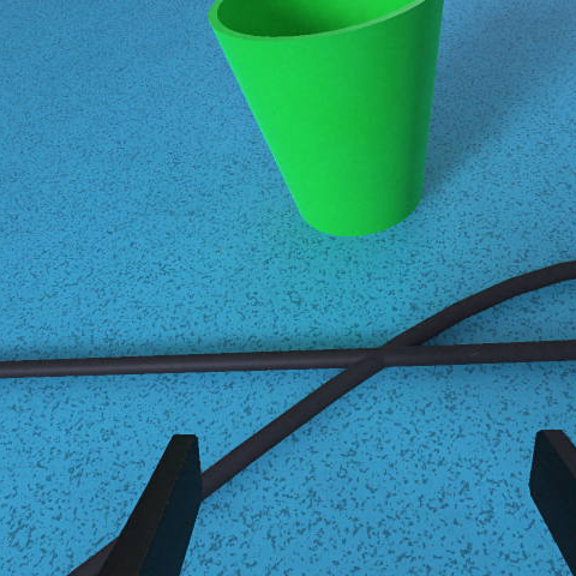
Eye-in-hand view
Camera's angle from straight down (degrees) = 45
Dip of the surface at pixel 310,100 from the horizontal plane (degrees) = 82
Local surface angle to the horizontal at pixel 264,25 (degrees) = 81
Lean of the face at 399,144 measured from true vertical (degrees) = 8
